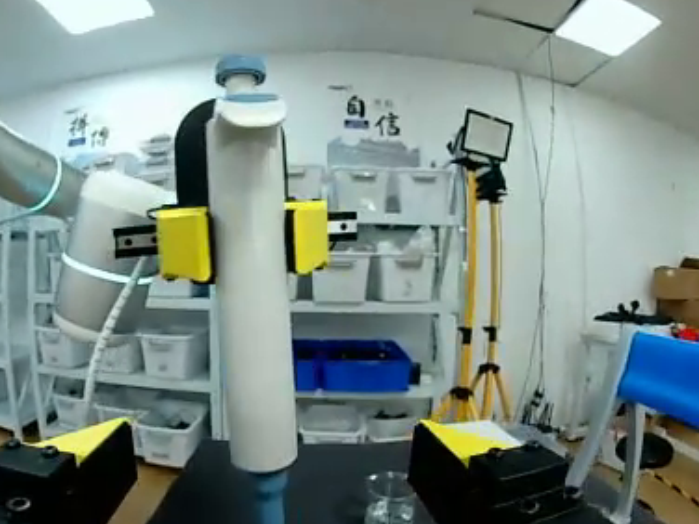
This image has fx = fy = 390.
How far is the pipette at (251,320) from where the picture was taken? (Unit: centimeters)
11.7 centimeters.
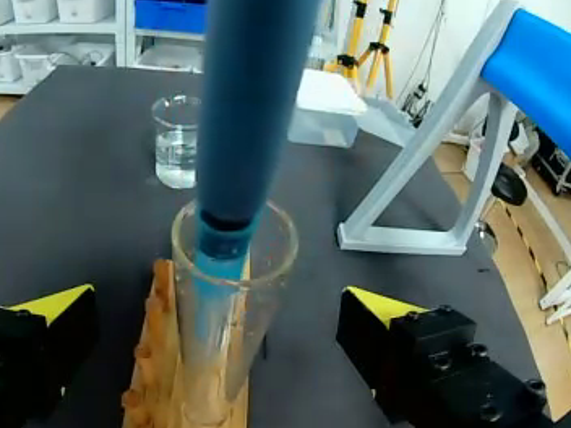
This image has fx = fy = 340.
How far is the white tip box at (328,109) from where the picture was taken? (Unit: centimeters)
44.3 centimeters.
